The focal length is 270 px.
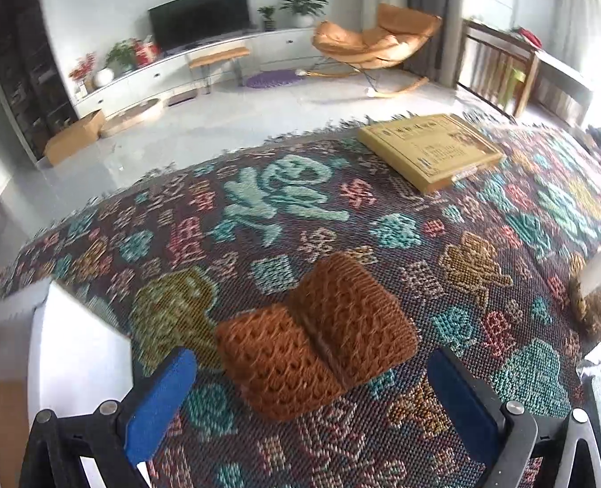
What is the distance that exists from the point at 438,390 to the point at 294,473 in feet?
0.38

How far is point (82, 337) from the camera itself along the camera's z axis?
13.3 centimetres

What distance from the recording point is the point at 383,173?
30.2 cm

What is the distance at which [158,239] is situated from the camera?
26.5cm

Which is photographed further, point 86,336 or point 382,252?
point 382,252

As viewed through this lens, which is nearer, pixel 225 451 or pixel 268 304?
pixel 225 451

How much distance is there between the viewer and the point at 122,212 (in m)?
0.30

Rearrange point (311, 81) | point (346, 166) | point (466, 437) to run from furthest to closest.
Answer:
point (311, 81) > point (346, 166) > point (466, 437)

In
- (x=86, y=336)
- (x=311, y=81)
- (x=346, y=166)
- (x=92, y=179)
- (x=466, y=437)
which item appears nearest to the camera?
(x=466, y=437)

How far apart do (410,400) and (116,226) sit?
0.36m

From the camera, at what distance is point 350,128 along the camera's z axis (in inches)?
14.66

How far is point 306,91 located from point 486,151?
175.8 cm

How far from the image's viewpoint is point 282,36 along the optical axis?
1.92 metres

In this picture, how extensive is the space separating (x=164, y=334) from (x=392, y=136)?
33.5 cm

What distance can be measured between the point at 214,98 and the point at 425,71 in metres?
1.82

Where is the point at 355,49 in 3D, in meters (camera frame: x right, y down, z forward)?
(0.328, -1.233, 1.379)

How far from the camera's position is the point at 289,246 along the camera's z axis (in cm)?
24.5

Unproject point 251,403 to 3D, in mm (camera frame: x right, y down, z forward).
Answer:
(-28, 89, 134)

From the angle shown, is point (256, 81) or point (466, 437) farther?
point (256, 81)

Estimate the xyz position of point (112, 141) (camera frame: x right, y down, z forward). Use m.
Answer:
(-1.500, -0.857, 1.709)

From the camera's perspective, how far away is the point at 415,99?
1.66 m

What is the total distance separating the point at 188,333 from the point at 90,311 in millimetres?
129

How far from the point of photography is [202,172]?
0.33m
